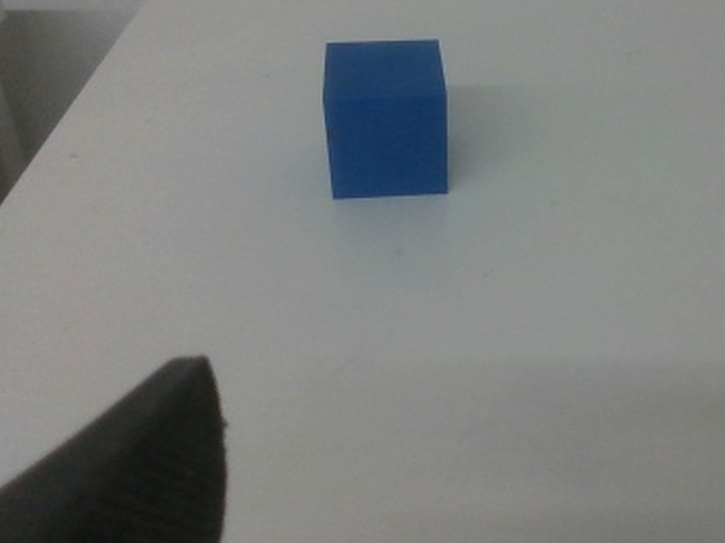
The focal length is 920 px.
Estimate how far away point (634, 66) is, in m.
0.511
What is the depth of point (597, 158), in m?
0.434
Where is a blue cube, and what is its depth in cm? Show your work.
Location: (384, 76)
Opposite edges: (382, 41), (389, 194)
Size in the image = √((389 - 382)² + (194 - 41)²) = 153 px
Actual size ≈ 6.8 cm
Distance = focal length · actual size / size in the image = 920 · 6.8 / 153 = 40.9 cm
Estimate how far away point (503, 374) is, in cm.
31.8
